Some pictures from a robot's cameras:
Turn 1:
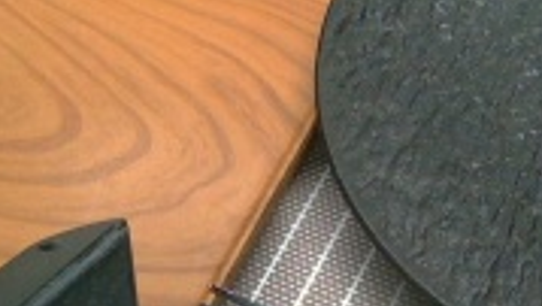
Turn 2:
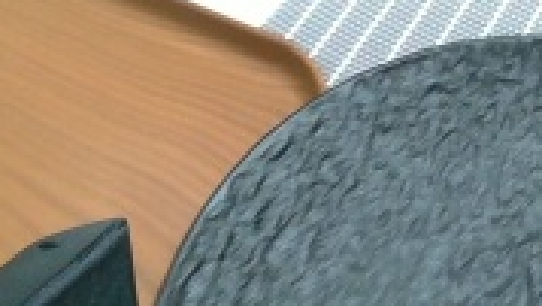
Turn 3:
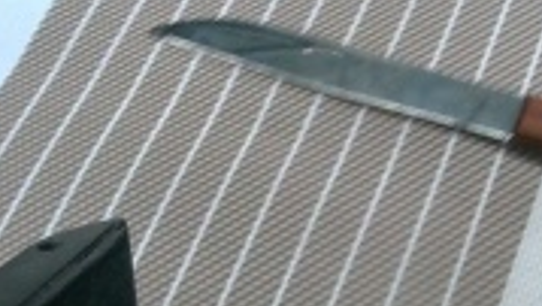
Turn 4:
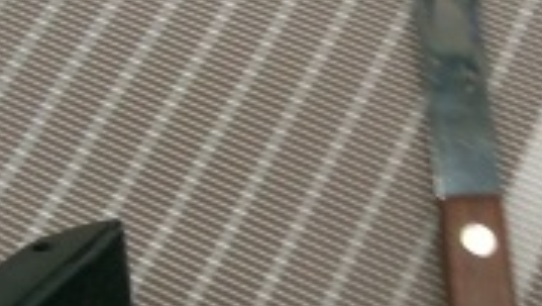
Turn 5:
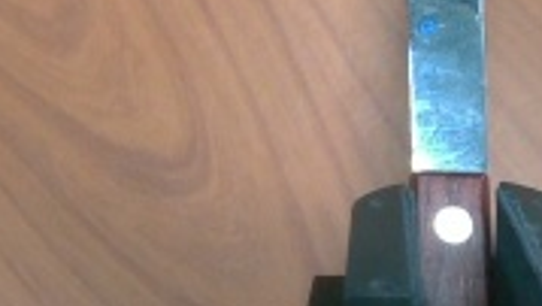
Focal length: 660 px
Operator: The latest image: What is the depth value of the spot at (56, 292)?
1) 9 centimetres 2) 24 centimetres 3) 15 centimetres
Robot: 3
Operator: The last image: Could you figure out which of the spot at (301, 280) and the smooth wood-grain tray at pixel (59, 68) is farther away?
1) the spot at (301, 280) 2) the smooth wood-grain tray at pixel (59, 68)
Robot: 2
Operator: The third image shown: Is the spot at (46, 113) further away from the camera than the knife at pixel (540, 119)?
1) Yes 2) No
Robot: 1
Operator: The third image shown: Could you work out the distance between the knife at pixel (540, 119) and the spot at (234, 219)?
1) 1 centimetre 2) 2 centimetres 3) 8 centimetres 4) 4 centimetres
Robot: 3
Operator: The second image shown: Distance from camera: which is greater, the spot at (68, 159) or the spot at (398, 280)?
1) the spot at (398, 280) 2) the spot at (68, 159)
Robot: 2
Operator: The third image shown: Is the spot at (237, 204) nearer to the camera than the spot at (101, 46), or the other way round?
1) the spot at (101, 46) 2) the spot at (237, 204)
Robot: 2
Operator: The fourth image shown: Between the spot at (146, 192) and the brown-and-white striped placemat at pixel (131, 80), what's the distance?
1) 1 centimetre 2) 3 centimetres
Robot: 2
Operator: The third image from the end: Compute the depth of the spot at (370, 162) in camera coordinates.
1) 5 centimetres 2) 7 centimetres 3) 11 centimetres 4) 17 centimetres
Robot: 4
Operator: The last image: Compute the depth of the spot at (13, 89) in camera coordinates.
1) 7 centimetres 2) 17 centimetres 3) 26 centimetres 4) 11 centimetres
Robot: 2
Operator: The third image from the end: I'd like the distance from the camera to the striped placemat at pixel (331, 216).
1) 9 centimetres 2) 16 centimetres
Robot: 2
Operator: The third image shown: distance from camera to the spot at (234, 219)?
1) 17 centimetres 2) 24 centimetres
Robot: 1
